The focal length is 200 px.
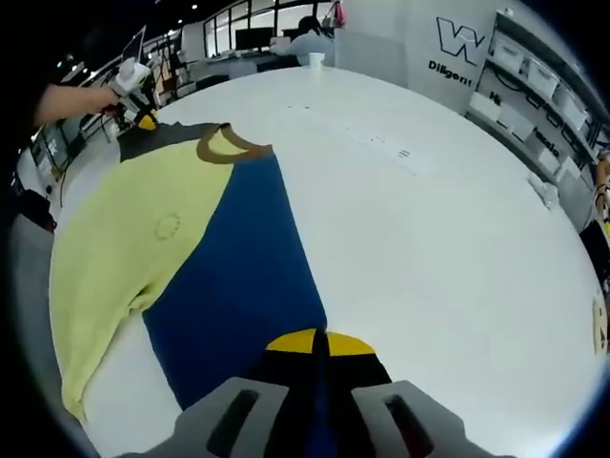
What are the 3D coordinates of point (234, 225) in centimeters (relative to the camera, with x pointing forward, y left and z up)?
(15.8, 6.8, 1.1)

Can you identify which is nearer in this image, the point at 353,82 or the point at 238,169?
the point at 238,169

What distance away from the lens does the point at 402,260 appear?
0.153 metres

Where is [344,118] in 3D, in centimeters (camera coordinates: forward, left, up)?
(29.7, -4.7, 20.4)

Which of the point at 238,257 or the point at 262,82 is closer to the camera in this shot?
the point at 238,257

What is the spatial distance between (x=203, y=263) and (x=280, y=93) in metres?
0.437

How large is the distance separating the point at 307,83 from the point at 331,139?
0.371 metres

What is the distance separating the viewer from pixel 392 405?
0.159 ft

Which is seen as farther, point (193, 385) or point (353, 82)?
point (353, 82)

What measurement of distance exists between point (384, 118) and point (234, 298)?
1.245 feet

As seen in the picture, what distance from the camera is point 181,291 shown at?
0.120 metres

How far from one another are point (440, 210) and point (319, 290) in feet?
0.520

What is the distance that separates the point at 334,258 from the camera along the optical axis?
151 millimetres

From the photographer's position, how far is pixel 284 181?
0.194 meters

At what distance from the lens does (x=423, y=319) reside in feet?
0.414

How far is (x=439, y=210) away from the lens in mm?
189

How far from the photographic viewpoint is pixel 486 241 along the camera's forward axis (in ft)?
0.561

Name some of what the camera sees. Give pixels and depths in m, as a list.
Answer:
- blue sleeve panel (238, 277): 0.134 m
